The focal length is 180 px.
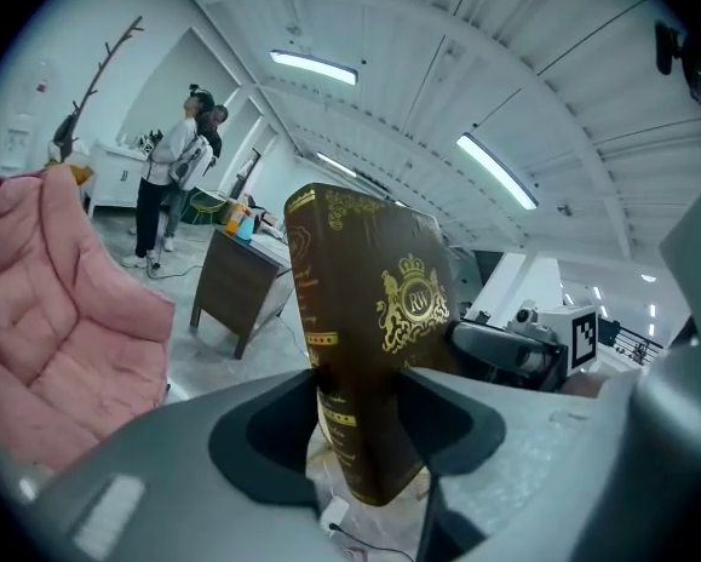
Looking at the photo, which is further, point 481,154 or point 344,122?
point 344,122

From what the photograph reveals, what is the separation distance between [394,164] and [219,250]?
3.637 metres

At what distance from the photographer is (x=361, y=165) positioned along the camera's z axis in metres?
3.937

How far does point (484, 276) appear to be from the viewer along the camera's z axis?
14.109 ft

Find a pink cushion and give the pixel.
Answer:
(38, 332)

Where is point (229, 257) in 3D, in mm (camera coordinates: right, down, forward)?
(-689, -134, 929)

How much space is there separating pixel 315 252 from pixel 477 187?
335.6cm

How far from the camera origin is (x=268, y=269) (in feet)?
3.096

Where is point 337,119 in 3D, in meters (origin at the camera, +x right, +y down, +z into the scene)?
(-0.260, -2.966, 2.695)

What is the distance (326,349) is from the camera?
0.093 meters

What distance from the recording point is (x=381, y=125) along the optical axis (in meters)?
2.247

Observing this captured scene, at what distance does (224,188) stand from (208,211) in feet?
6.169

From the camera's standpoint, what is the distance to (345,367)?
91 millimetres

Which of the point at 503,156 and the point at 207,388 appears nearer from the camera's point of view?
the point at 207,388

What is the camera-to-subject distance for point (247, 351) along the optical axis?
1.196 metres

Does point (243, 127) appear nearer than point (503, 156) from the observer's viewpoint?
No

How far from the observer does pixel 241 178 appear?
3926mm

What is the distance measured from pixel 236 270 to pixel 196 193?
7.609 feet
